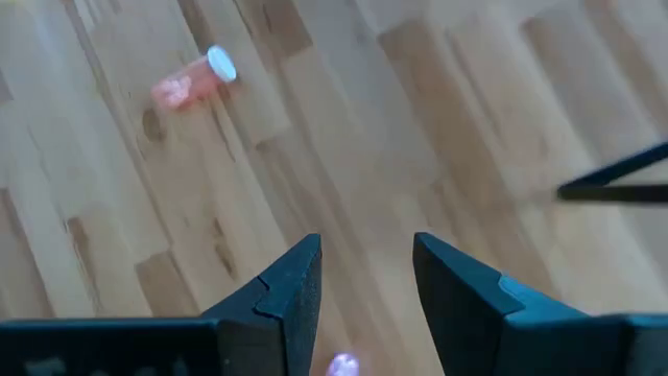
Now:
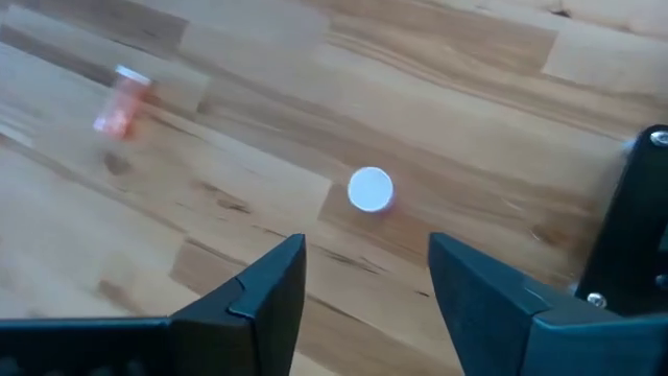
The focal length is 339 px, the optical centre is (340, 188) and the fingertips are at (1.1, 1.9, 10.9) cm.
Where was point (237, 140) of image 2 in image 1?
[268, 206]
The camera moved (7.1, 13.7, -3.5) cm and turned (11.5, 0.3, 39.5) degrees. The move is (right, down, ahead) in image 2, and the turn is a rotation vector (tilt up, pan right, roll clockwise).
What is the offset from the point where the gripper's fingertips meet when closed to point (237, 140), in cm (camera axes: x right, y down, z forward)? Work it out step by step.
Match in image 1: (268, 206)
Lens distortion: small
With the camera's turn undone = (268, 206) rotated by (-11.5, -0.3, -39.5) degrees = (316, 316)
Disparity in y = 316 - 140 = 176 px
Pixels from centre = 316 - 188 = 128 px
Depth = (focal length * move down - pixels from centre * move ahead) / disparity = (339 * 13.7 - 128 * (-3.5)) / 176 = (4644.3 - (-448)) / 176 = 5092.3 / 176 = 28.9 cm
Right of the camera = (x - centre x) * depth / focal length = (237 - 340) * 28.9 / 339 = -8.8 cm
Down from the camera = (y - centre y) * depth / focal length = (140 - 188) * 28.9 / 339 = -4.1 cm
From the fingertips = (right, down, depth) - fingertips = (-8.8, -4.1, 28.9) - (1.1, 1.9, 10.9) = (-9.9, -6.0, 18.0) cm
Between the fingers? no
